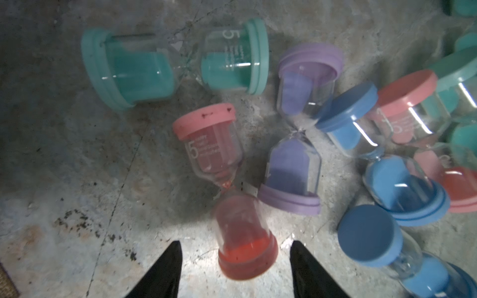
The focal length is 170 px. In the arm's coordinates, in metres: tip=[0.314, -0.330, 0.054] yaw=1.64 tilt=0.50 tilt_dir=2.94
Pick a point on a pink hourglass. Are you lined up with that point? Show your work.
Pink hourglass: at (214, 144)
Spot straight below the gripper: (227, 216)
Error right in the image ≈ -0.011 m
Error up in the image ≈ 0.055 m
Image right, in the arm's axes = (cos(yaw), sin(yaw)) = (cos(1.64), sin(1.64)) = (-0.069, 0.998)
Image up, in the arm's axes = (-sin(yaw), cos(yaw)) = (-0.998, -0.069)
Move = error right × image right + error up × image up = -0.011 × (-0.069, 0.998) + 0.055 × (-0.998, -0.069) = (-0.054, -0.015) m
Goal = tip + move = (0.314, -0.330) + (-0.054, -0.015) = (0.260, -0.345) m
Distance to move = √((-0.054)² + (-0.015)²) = 0.056 m
Lined up (within 0.02 m)? 0.056 ≥ 0.02, so no
